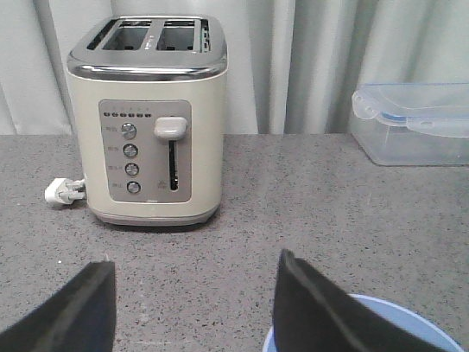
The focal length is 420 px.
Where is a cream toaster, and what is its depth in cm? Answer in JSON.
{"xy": [147, 73], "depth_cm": 36.4}
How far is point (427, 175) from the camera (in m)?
0.565
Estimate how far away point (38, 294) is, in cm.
39.0
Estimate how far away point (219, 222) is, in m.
0.478
